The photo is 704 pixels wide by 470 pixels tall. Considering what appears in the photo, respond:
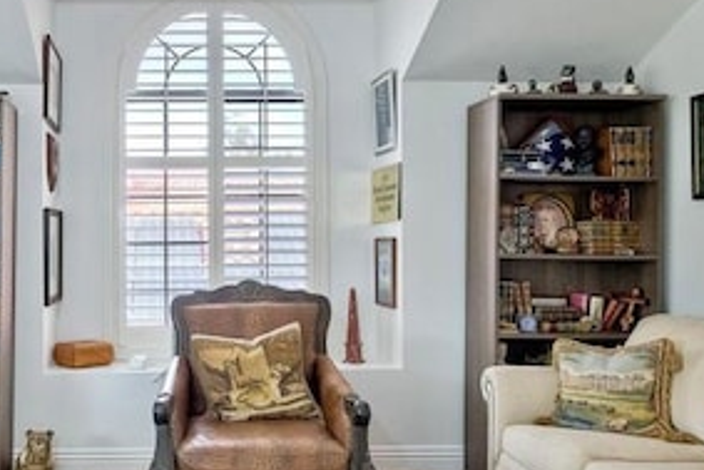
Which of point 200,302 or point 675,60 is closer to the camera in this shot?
point 200,302

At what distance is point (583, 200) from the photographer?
422cm

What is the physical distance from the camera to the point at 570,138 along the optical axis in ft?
13.3

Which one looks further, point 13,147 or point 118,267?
point 118,267

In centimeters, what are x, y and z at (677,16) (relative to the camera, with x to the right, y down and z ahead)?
(151, -106, 398)

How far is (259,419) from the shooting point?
117 inches

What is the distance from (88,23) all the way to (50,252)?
1.38 m

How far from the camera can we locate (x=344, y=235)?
4.25 meters

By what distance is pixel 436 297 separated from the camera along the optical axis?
4014 mm

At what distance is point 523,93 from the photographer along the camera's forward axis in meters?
3.87

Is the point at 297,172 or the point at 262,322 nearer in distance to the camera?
the point at 262,322

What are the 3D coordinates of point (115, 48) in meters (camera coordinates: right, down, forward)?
(-1.37, -1.09, 3.89)

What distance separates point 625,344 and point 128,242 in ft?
8.47

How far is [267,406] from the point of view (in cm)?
300

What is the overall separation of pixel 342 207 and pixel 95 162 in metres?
1.47

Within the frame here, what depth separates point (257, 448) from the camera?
264 centimetres

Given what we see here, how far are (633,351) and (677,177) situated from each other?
43.9 inches

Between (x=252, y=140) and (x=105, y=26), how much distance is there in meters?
1.09

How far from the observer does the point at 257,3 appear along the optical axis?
417 centimetres

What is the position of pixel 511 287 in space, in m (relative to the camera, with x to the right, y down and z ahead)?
(0.77, 0.28, 3.95)

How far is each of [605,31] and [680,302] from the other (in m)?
1.40
